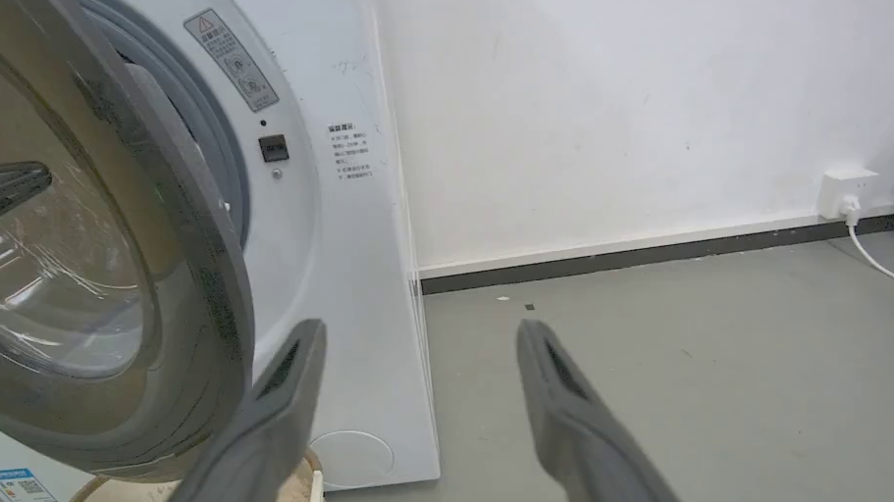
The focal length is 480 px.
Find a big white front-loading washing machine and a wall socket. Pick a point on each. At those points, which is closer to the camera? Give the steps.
Big white front-loading washing machine: at (302, 125), depth: about 39.4 cm
Wall socket: at (848, 181), depth: about 93.8 cm
Compare the depths: 39.4 < 93.8
Closer: big white front-loading washing machine
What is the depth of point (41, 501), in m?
0.64
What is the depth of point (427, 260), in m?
1.02
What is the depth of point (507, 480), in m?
0.66
